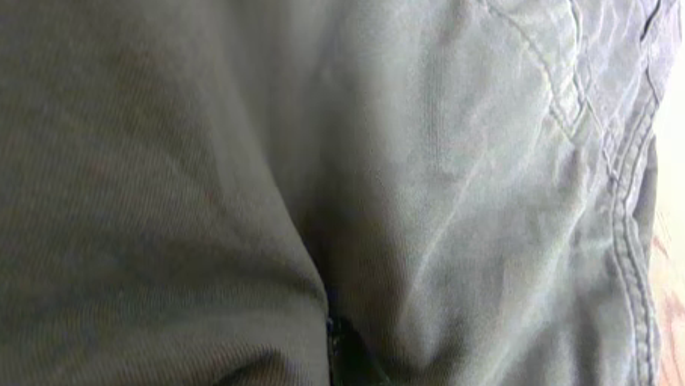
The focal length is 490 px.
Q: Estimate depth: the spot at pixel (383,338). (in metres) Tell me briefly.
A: Looking through the camera, the spot at pixel (383,338) is about 0.136 metres away.
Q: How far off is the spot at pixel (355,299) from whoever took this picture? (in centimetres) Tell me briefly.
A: The distance between the lens and the spot at pixel (355,299) is 13.0 centimetres.
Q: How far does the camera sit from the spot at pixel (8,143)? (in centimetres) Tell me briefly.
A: The estimated depth of the spot at pixel (8,143) from the camera is 8.0 centimetres.
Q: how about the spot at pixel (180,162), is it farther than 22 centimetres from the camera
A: no
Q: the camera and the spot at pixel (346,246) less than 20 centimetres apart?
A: yes
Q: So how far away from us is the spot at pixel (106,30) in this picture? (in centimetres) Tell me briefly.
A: The distance from the camera to the spot at pixel (106,30) is 8.8 centimetres.
